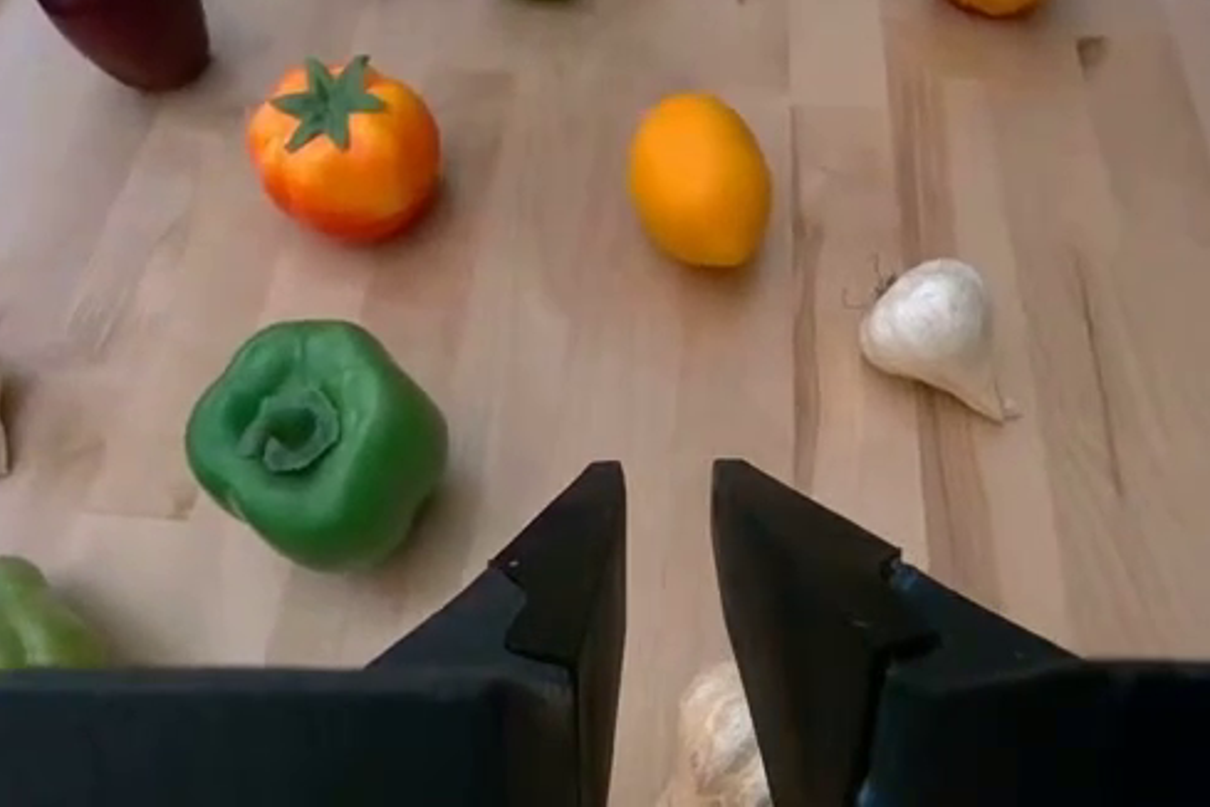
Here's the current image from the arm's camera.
If something is placed just right of the dark green pepper at pixel 315,431 in the picture, is it on the side of the dark green pepper at pixel 315,431 that faces the small white garlic bulb at pixel 721,731?
yes
Which is safer from a crop that removes the bottom part of the photo, the small white garlic bulb at pixel 721,731 or the dark green pepper at pixel 315,431?
the dark green pepper
If this image were mirrored top-to-bottom, would the small white garlic bulb at pixel 721,731 then be to the right or left of the dark green pepper at pixel 315,431?
right
In OpenGL-style texture coordinates with v = 0 at the bottom of the image, which has the smaller v, the dark green pepper at pixel 315,431 or the small white garlic bulb at pixel 721,731?
the small white garlic bulb
